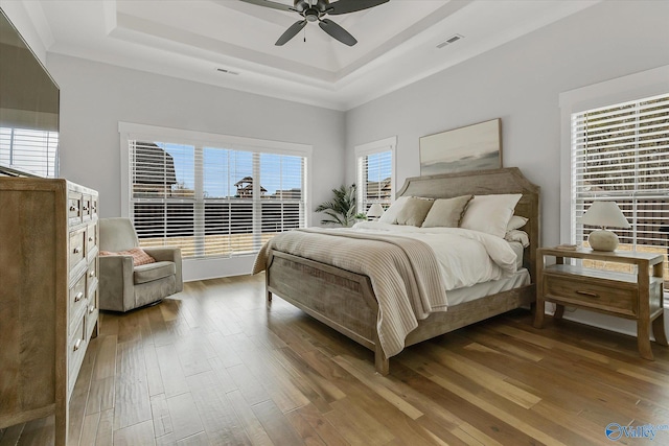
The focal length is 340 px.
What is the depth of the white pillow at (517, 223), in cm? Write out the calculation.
Edges: (507, 224), (528, 220)
Real size ≈ 21.0 cm
Apparent size = sqrt((528 - 507)^2 + (224 - 220)^2) = 21 px
Distance = focal length * real size / apparent size = 340 * 21.0 / 21 = 340.0 cm
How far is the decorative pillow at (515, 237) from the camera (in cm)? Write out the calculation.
Edges: (506, 233), (529, 243)
Real size ≈ 25.1 cm
Apparent size = sqrt((529 - 506)^2 + (243 - 233)^2) = 25 px
Distance = focal length * real size / apparent size = 340 * 25.1 / 25 = 341.4 cm
